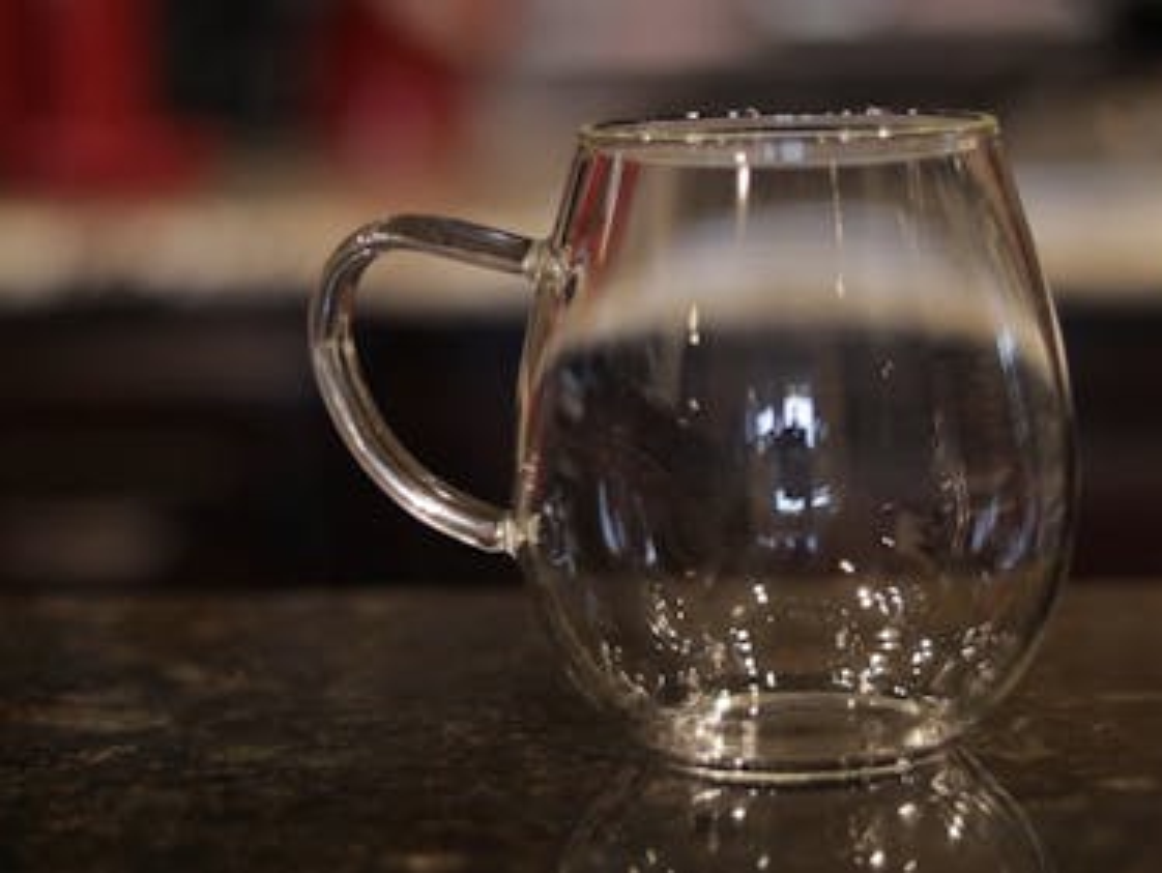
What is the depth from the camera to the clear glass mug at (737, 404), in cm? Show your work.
Edge pixels: (319, 395), (1074, 399)
Actual size parallel to the image plane ≈ 11.5 cm
Size in the image = √((1074 - 319)² + (399 - 395)²) = 755 px
Focal length ≈ 3430 px
Depth = focal length × actual size / size in the image = 3430 × 11.5 / 755 = 52.2 cm
